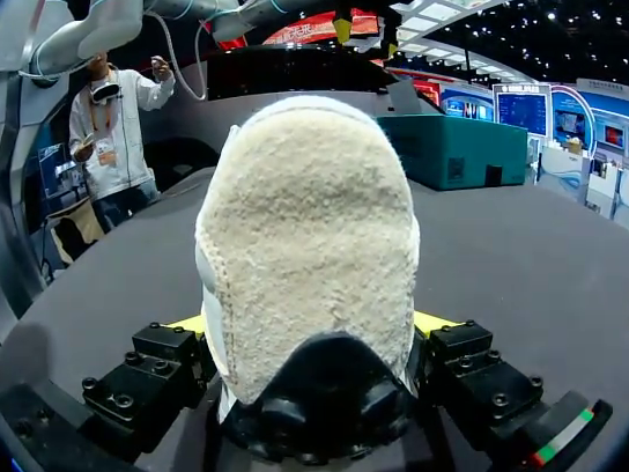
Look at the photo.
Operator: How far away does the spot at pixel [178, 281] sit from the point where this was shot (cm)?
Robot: From where the picture was taken, the spot at pixel [178, 281] is about 20 cm away.
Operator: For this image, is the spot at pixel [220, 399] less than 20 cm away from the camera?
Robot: Yes
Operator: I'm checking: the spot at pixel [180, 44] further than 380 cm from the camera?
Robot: No
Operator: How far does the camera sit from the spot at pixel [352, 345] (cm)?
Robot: The spot at pixel [352, 345] appears at a camera distance of 4 cm.
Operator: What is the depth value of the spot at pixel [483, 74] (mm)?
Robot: The spot at pixel [483, 74] lies at roughly 4331 mm from the camera.
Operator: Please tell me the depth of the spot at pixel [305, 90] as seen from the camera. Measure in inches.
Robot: Measured from the camera, the spot at pixel [305, 90] is 89 in away.
